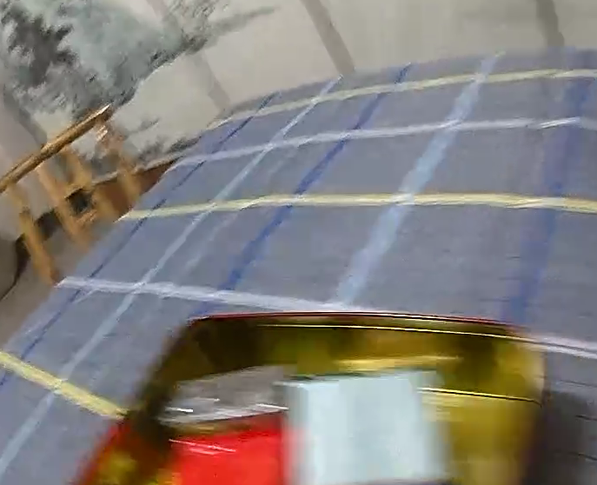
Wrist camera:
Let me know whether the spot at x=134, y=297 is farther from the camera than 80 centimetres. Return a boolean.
false
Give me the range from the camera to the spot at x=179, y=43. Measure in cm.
Close to 149.1 centimetres.
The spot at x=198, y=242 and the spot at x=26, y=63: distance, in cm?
~178.0 centimetres
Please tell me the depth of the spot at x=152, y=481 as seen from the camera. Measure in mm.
Roughly 237 millimetres from the viewpoint.
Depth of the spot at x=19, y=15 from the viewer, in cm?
161.2 centimetres.
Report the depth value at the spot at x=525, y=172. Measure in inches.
Maybe 13.4 inches.
